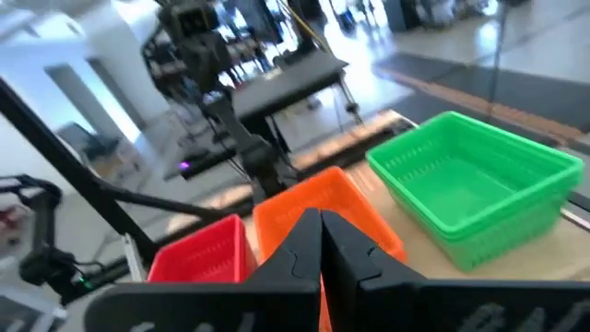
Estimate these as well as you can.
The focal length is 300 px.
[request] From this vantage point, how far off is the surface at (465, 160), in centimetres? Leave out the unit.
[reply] 33.8
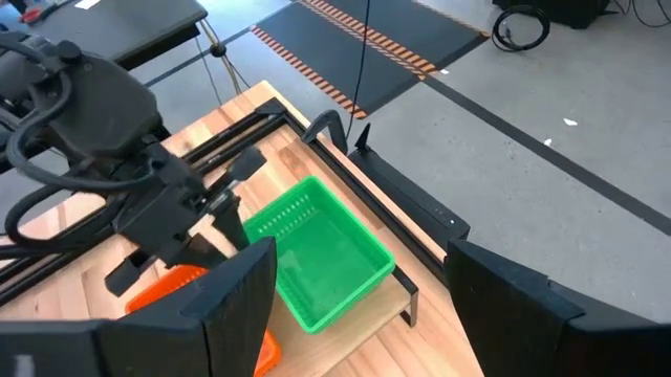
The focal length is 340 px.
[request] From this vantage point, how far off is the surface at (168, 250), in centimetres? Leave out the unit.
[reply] 29.2
